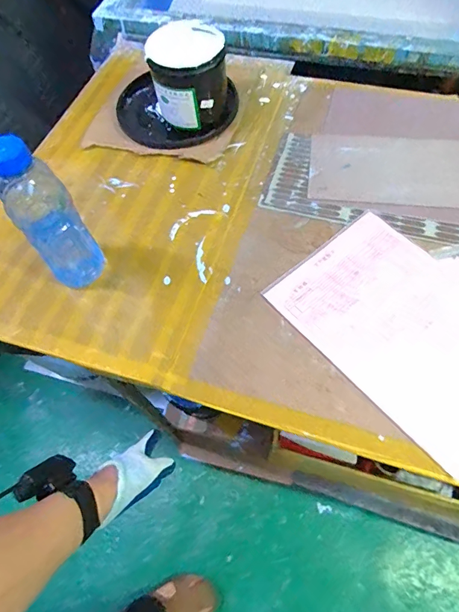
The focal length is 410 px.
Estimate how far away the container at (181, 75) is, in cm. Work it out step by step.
Edge pixels: (186, 19), (186, 131)
Actual span ~ 18.3 cm
Span in the image = 131 - 19 = 112 px
Depth = focal length * actual span / span in the image = 410 * 18.3 / 112 = 67.0 cm
